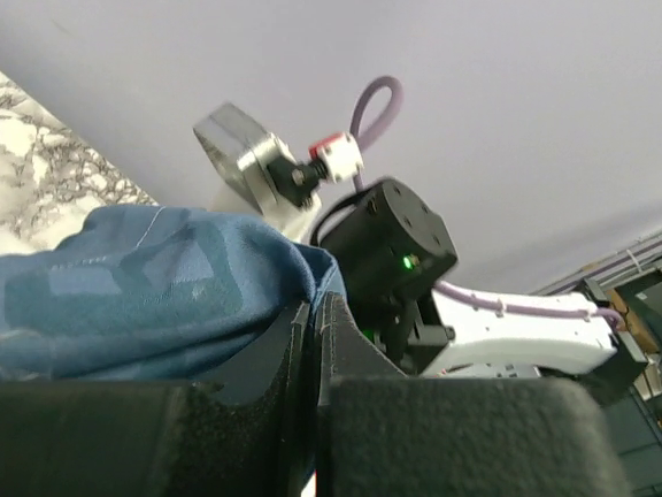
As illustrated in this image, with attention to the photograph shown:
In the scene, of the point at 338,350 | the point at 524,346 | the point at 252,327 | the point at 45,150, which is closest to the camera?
the point at 338,350

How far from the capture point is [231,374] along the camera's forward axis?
80mm

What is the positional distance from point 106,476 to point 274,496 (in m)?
0.044

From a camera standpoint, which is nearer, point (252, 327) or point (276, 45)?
point (252, 327)

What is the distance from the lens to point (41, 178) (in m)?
0.510

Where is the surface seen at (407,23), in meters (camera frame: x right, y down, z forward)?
(0.093, -0.274, 0.542)

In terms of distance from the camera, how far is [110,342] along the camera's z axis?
5.13 inches

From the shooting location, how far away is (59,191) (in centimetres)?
51.9

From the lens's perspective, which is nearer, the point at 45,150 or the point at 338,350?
the point at 338,350

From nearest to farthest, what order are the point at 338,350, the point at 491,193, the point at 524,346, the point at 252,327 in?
the point at 338,350
the point at 252,327
the point at 524,346
the point at 491,193

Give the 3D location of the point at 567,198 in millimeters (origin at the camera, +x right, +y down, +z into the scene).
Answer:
(367, -78, 688)

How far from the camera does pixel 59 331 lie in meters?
0.128

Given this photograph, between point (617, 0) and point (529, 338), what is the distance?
0.439 meters

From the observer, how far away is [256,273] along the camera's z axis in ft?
0.492

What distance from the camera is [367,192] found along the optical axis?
27.7 cm

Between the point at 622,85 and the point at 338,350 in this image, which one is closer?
the point at 338,350

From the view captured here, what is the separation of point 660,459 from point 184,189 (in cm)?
231.0

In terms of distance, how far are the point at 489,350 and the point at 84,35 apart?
58.1 centimetres

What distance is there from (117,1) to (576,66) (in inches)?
22.58

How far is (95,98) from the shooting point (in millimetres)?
593

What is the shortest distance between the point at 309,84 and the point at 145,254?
490 mm

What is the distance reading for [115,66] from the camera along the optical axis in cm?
57.1

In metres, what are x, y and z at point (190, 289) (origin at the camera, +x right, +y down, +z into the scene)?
(-0.043, 0.012, 0.138)
